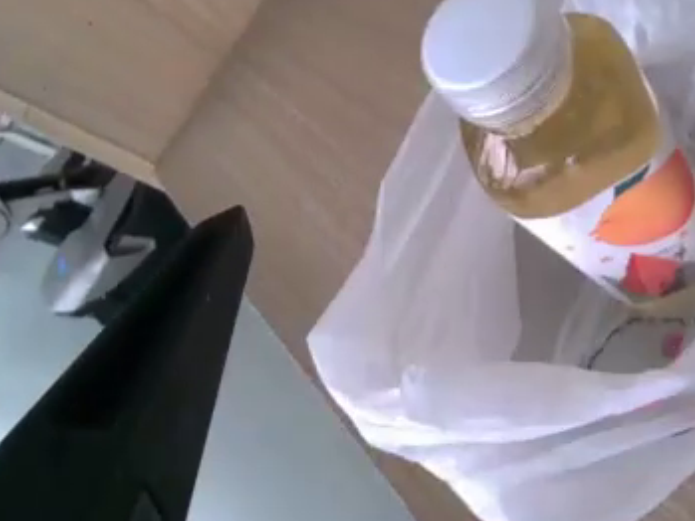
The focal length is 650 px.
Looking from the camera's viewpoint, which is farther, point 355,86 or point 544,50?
point 355,86

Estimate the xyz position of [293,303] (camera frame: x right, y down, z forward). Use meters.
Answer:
(-0.034, 0.029, 0.447)

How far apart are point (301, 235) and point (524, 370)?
25.1 centimetres

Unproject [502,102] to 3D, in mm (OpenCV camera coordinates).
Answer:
(44, -44, 177)

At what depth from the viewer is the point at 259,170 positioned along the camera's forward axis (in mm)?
530

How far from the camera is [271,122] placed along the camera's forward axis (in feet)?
1.79

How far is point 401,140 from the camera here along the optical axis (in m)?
0.44

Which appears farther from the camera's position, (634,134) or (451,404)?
(451,404)

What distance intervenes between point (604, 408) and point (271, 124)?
0.38m

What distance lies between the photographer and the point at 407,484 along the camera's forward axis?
0.34 meters

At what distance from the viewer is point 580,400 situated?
0.789 ft

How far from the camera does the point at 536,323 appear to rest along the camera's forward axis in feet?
1.04

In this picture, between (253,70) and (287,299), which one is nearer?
(287,299)

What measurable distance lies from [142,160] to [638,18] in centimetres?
49.2

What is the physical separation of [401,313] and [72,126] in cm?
41.2

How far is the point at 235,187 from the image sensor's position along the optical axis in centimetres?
54.1

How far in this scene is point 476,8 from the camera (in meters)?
0.17

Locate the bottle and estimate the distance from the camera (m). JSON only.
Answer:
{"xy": [582, 122], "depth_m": 0.185}
